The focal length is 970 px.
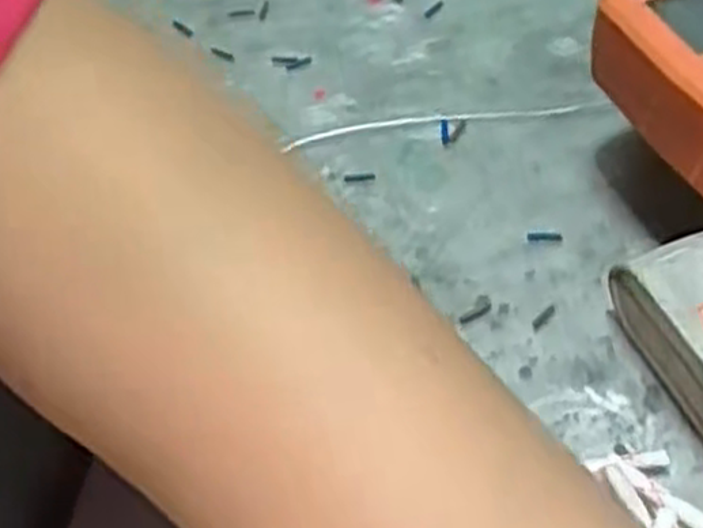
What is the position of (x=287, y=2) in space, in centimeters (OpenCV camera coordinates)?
(-2.6, -10.6, 39.2)

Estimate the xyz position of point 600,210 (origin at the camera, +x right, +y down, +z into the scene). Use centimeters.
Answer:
(8.1, -1.8, 31.2)

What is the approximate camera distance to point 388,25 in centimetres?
37.7

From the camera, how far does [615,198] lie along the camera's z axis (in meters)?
0.31

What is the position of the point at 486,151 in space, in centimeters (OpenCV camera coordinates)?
(4.7, -3.9, 33.2)

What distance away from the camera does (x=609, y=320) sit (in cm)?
28.4

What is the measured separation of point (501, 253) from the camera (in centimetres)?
30.3

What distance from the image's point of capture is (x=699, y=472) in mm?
252

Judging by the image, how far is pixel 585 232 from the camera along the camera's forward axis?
0.31 m

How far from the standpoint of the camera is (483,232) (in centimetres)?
30.9

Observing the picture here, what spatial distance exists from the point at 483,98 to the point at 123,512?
0.20 meters

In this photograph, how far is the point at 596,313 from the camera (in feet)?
0.94

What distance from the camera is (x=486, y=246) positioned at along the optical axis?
305mm
